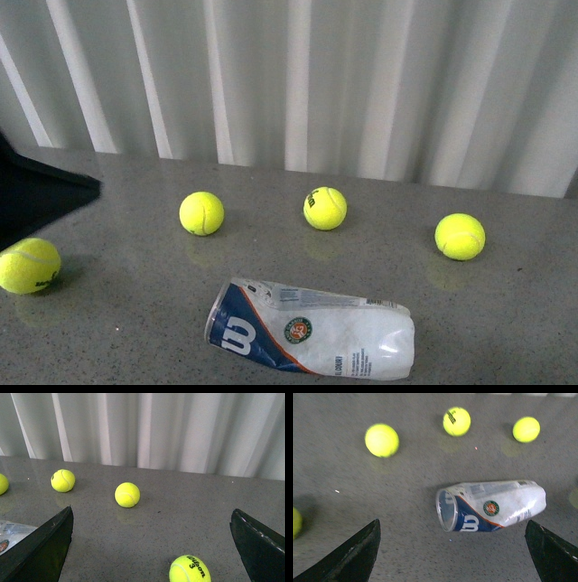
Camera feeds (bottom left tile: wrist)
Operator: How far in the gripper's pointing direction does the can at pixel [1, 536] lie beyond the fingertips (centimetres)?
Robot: 16.0
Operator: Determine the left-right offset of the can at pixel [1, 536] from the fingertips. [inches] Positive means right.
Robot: -9.9
